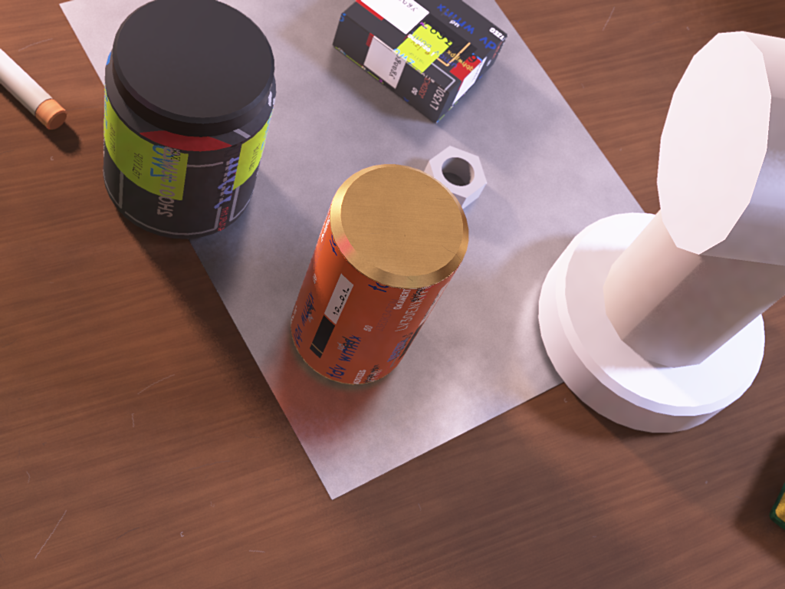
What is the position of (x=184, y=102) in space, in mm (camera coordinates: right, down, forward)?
(-98, -90, 512)

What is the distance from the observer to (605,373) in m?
0.591

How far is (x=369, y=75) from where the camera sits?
2.263 ft

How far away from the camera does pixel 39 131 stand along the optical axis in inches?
24.21

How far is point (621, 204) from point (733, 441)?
0.534 feet

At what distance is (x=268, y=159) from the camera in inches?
25.31

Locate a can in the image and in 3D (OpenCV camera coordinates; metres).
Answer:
(377, 271), at (-0.007, -0.010, 0.485)

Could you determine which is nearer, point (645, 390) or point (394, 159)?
point (645, 390)

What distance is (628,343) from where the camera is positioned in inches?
23.64

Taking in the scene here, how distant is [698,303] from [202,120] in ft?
0.849

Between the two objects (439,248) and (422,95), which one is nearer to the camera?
(439,248)

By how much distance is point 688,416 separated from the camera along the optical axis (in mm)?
597

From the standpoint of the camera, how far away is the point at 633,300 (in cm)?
58.1

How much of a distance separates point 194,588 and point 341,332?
0.141 m

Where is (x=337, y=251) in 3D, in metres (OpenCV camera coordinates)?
(-0.025, -0.020, 0.491)

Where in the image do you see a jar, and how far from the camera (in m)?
(185, 116), 0.509 m

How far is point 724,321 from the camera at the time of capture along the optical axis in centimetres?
55.1

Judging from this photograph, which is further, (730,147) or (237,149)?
(237,149)

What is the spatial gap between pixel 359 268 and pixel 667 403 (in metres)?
0.207
